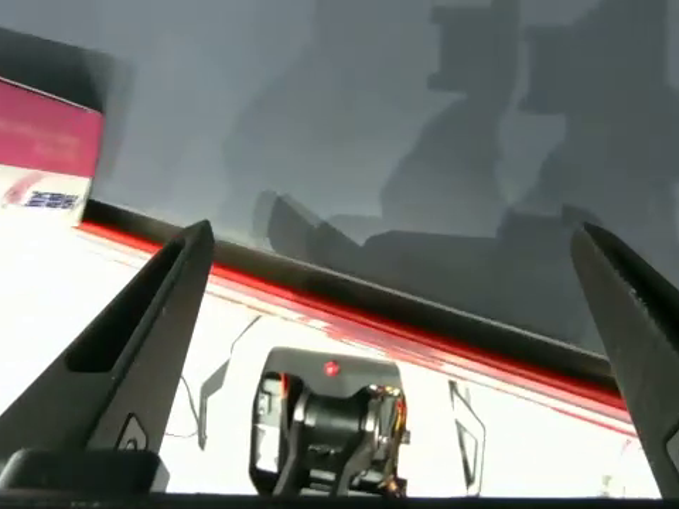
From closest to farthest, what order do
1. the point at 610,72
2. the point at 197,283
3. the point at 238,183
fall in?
the point at 197,283 → the point at 610,72 → the point at 238,183

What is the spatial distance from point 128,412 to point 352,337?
93 millimetres

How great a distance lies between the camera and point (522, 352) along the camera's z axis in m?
0.151

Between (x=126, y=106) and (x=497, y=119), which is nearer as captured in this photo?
(x=497, y=119)

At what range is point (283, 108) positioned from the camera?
15.9cm

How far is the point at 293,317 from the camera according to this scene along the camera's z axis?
16.8 centimetres

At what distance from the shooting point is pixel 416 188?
0.152 meters

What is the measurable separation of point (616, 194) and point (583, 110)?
0.091 ft

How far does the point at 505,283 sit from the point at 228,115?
0.111m

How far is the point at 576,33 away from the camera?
13.8 centimetres

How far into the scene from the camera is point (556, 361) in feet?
0.487

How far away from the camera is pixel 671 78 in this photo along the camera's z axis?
0.133 m

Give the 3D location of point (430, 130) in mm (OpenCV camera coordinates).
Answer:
(30, -40, 149)

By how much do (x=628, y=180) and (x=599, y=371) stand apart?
0.061 m

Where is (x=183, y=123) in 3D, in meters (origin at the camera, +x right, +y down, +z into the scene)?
(-0.056, -0.047, 0.168)

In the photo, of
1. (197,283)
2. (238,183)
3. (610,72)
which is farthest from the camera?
(238,183)

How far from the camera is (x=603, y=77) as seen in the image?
13.7cm

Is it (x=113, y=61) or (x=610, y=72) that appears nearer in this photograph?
(x=610, y=72)

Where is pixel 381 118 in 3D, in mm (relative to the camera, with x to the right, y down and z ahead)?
(14, -45, 152)

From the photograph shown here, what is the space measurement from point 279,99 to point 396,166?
0.047 metres

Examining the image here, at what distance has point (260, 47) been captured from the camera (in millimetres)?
159

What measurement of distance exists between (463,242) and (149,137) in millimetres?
119
